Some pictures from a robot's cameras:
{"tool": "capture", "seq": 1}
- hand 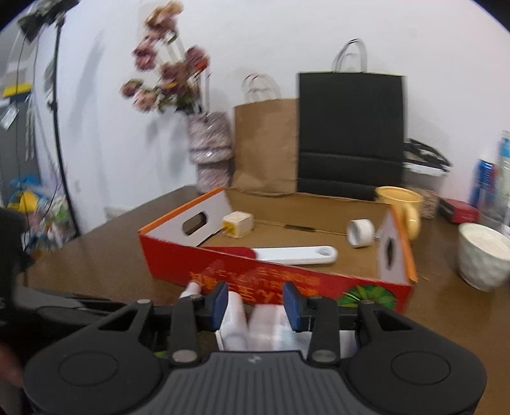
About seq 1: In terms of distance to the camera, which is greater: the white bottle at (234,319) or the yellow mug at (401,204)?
Probably the yellow mug.

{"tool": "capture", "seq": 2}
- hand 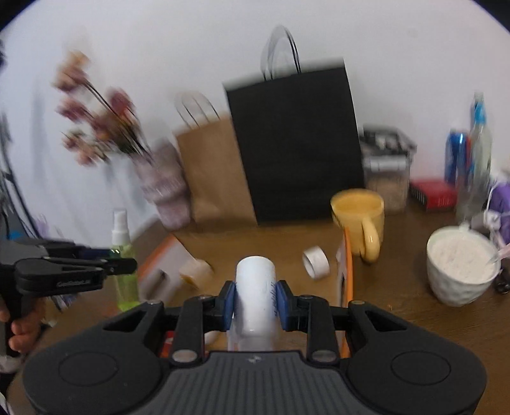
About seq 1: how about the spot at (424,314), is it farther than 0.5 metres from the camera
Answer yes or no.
No

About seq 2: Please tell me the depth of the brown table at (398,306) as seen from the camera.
About 0.273 metres from the camera.

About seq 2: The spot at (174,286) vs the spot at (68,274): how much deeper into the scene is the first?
My estimate is 0.271 metres.

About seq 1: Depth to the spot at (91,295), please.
I'd estimate 0.281 metres.

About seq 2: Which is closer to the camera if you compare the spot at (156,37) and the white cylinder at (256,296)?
The white cylinder at (256,296) is closer.

